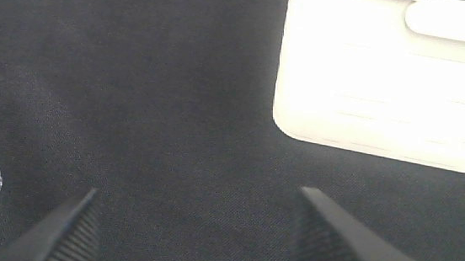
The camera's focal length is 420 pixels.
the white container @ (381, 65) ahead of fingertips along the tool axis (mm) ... 207
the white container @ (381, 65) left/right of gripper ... right
